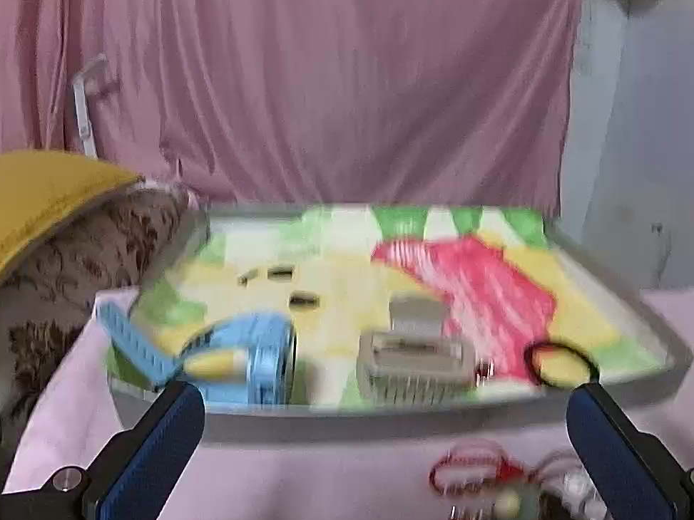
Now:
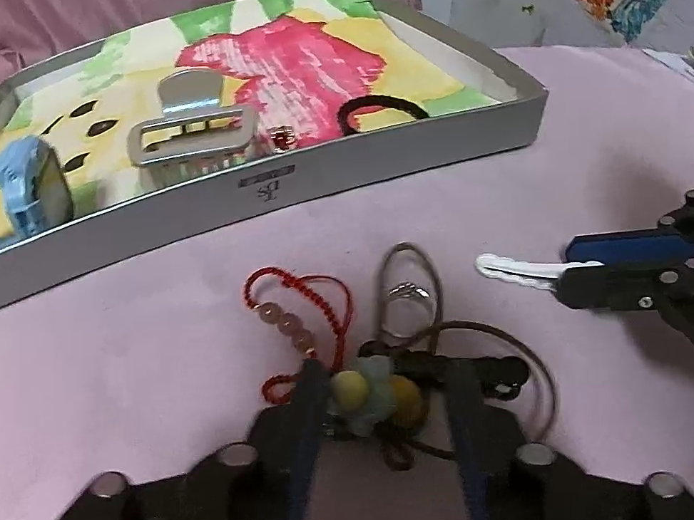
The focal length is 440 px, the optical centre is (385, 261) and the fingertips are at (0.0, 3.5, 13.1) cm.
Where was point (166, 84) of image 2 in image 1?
[398, 301]
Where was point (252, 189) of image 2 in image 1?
[469, 419]
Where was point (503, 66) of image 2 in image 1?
[656, 323]
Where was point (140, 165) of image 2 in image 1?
[370, 373]
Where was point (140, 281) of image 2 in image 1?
[351, 467]
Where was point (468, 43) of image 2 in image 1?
[625, 290]
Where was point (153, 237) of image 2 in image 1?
[371, 435]
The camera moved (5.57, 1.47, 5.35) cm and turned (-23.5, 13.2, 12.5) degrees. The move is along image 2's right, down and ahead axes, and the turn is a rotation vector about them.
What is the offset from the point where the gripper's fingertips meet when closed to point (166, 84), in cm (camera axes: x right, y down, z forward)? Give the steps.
Same point in image 1: (398, 301)
Lens distortion: too large to triangulate
Depth ≈ 19.5 cm
Right of the camera ≈ -11.4 cm
Down from the camera ≈ -9.2 cm
Offset = (right, down, depth) - fingertips = (-11.4, -9.2, 19.5) - (0.0, 3.5, 13.1) = (-11.4, -12.7, 6.4) cm
Would closing now pinch that exact spot? no
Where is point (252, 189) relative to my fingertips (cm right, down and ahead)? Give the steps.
Same point in image 1: (469, 419)
Lens distortion: too large to triangulate
Depth ≈ 19.0 cm
Right of the camera ≈ -6.0 cm
Down from the camera ≈ -3.2 cm
Offset = (right, down, depth) - fingertips = (-6.0, -3.2, 19.0) - (0.0, 3.5, 13.1) = (-6.0, -6.7, 5.9) cm
Would closing now pinch that exact spot? no
